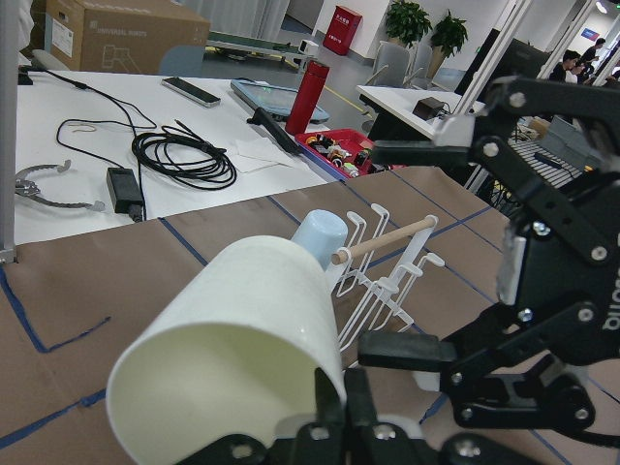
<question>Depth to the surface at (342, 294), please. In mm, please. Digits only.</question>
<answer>728</answer>
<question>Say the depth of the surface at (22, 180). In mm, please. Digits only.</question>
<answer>744</answer>
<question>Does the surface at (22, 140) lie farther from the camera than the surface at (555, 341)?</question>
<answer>Yes</answer>
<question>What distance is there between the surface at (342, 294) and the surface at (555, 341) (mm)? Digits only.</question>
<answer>553</answer>
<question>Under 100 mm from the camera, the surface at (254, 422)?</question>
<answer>No</answer>
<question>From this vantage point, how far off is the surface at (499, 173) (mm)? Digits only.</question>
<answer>170</answer>
